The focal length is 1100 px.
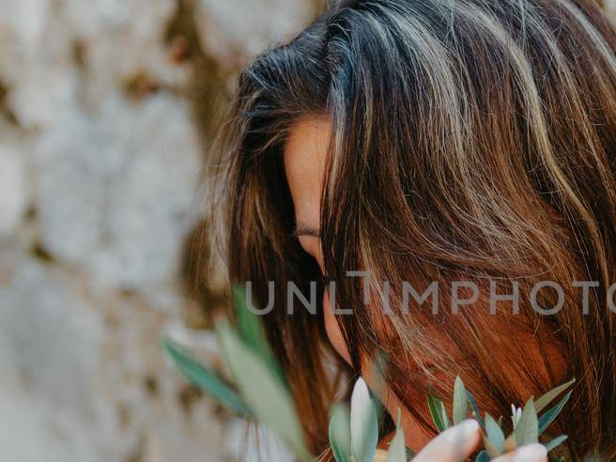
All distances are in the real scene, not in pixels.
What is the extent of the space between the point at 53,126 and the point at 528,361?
1.22m

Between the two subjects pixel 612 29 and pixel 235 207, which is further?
pixel 235 207

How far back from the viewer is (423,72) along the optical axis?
40.1 inches

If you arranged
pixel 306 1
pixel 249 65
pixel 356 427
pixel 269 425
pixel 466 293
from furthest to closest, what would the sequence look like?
pixel 306 1, pixel 249 65, pixel 466 293, pixel 356 427, pixel 269 425

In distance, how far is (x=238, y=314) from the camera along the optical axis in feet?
1.45

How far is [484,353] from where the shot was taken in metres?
1.00

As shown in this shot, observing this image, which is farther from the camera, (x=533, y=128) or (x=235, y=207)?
(x=235, y=207)

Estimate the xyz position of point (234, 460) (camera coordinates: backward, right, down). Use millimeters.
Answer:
(-1733, -114, 358)

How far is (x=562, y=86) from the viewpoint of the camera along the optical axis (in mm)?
1040

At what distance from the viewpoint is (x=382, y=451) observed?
1168 mm

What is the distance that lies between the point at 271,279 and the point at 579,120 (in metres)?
0.48

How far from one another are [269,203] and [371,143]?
1.03 feet

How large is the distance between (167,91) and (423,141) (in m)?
0.92

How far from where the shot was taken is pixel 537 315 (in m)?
1.02

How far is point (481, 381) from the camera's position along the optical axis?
39.5 inches

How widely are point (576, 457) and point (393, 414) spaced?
20 centimetres

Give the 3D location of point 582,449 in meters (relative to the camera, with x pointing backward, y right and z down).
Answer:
(-1.04, 0.27, 0.21)

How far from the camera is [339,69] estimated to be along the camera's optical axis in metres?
1.07

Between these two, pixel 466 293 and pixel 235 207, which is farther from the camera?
pixel 235 207

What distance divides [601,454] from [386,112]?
0.39m

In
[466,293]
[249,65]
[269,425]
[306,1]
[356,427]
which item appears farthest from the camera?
[306,1]

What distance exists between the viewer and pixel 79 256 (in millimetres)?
1972

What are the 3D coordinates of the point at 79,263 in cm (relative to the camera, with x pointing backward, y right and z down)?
(-197, -39, 6)
